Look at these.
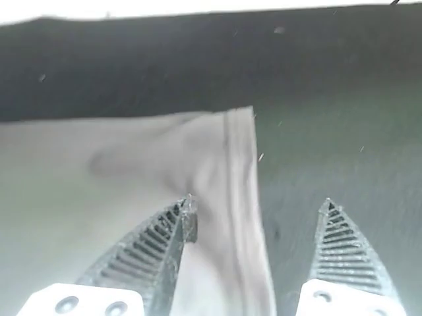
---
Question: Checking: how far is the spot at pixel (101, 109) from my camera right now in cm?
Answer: ~22.7 cm.

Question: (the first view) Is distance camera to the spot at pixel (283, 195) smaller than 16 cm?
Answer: No.

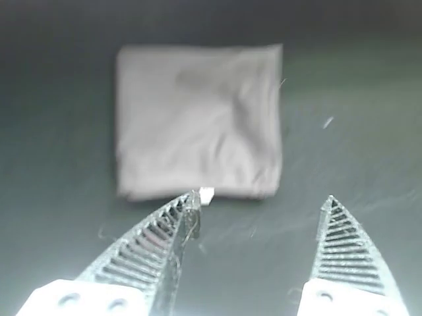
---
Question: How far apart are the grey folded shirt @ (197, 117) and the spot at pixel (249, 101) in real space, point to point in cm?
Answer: ~6.0 cm.

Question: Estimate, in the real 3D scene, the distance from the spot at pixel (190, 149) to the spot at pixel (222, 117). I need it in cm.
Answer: ~4.8 cm.

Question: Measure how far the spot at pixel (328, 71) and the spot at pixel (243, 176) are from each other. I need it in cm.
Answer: ~17.8 cm.

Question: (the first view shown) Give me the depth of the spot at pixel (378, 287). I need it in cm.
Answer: ~7.1 cm.

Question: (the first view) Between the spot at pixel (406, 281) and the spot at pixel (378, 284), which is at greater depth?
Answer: The spot at pixel (406, 281).

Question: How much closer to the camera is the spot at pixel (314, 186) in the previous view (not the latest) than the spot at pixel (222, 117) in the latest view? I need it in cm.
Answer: 7.6 cm.

